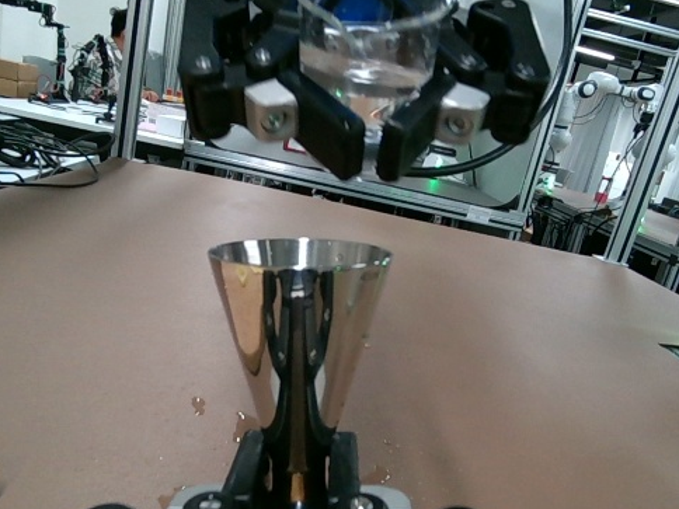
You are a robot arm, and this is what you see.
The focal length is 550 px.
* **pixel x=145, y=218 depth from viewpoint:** 30.2 inches.
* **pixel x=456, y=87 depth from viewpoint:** 8.7 inches.
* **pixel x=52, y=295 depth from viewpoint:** 18.4 inches.
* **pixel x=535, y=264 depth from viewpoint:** 42.3 inches.
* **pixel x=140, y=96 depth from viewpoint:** 46.1 inches.
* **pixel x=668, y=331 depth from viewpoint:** 31.3 inches.
